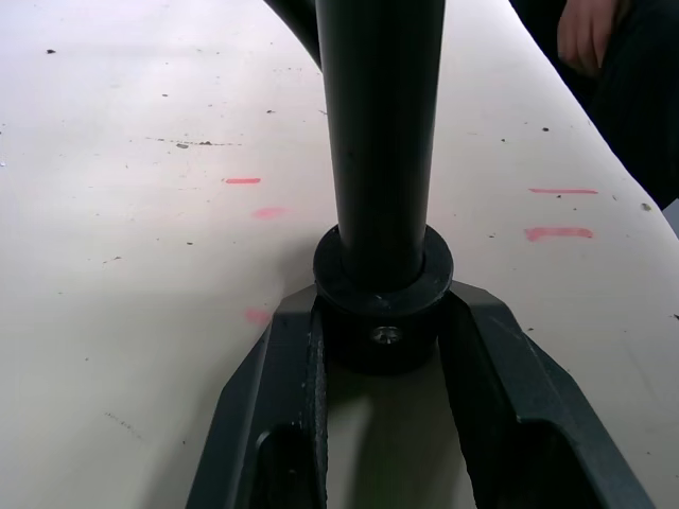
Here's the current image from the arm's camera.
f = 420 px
<question>Pixel (x=539, y=99) and pixel (x=156, y=367): which one is nearer to the camera?</question>
<answer>pixel (x=156, y=367)</answer>
<question>Pixel (x=651, y=460) and pixel (x=226, y=225): which is further from the camera?</question>
<answer>pixel (x=226, y=225)</answer>
<question>ok so pixel (x=128, y=248) and pixel (x=85, y=424), which one is further away from the camera in this shot</question>
<answer>pixel (x=128, y=248)</answer>
